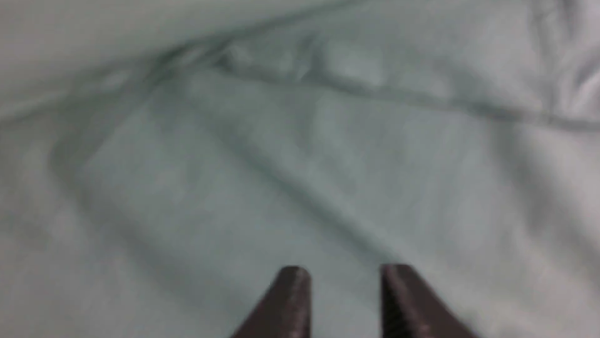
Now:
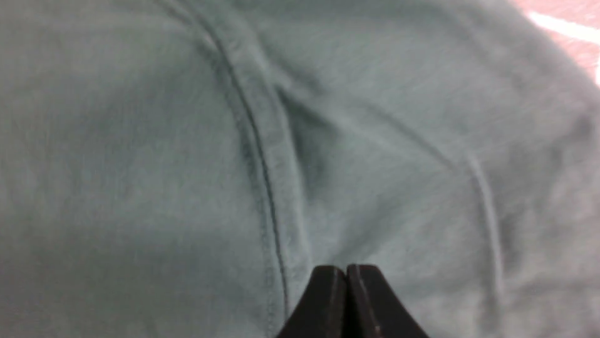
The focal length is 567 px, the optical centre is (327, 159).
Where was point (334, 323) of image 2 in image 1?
on the gripper
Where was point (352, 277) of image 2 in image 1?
on the gripper
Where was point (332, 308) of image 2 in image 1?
on the gripper
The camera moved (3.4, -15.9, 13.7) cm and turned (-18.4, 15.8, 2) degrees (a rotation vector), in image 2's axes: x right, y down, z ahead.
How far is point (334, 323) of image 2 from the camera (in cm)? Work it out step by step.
Same point in image 1: it moves with the camera, so can't triangulate
Estimated depth ~ 9.0 cm
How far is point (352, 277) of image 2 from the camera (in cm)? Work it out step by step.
Same point in image 1: it moves with the camera, so can't triangulate
Estimated depth ~ 10.7 cm
